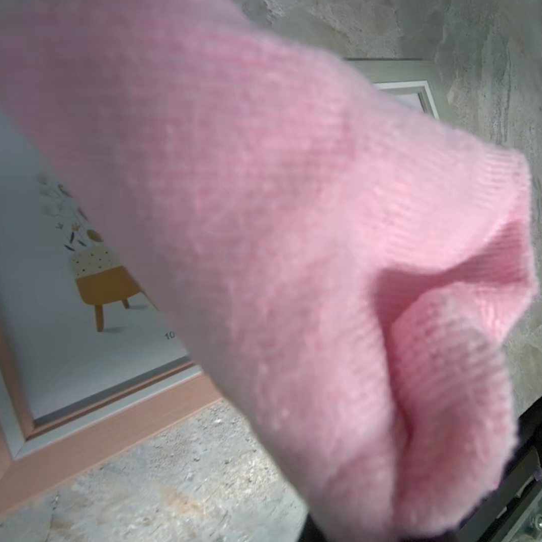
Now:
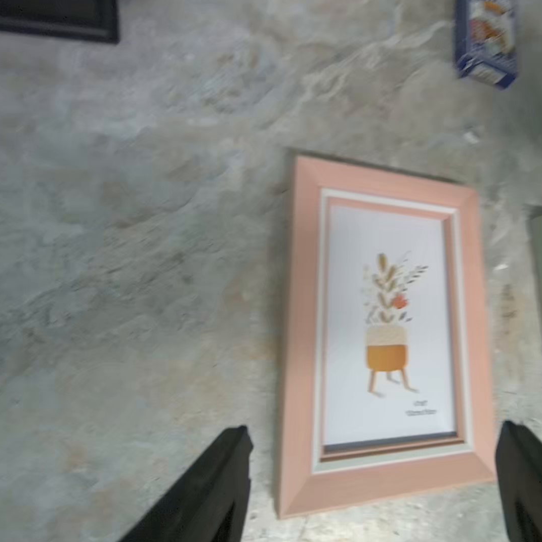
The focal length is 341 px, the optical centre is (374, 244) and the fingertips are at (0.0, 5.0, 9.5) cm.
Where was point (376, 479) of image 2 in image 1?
[135, 421]
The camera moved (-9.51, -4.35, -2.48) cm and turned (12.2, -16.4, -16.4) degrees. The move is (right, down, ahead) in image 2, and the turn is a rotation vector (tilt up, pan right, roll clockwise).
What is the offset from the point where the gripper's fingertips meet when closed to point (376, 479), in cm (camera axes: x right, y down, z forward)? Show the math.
In image 1: (135, 421)
Lens distortion: small
Corrected for the turn = (135, 421) rotated by (-12.2, 16.4, 16.4) degrees = (196, 423)
Shift in x = 196 - 376 = -180 px
Pixels from centre = 196 - 374 = -178 px
Depth = (focal length · move right - pixels from centre · move ahead) / shift = (341 · (-9.51) - (-178) · (-2.48)) / (-180) = (-3242.91 - 441.44) / (-180) = -3684.35 / (-180) = 20.5 cm
Right of the camera ≈ 0.2 cm
Down from the camera ≈ 13.3 cm
From the fingertips = (right, down, depth) - fingertips = (0.2, 13.3, 20.5) - (0.0, 5.0, 9.5) = (0.2, 8.3, 11.0) cm
Is that point where the fingertips would close? no
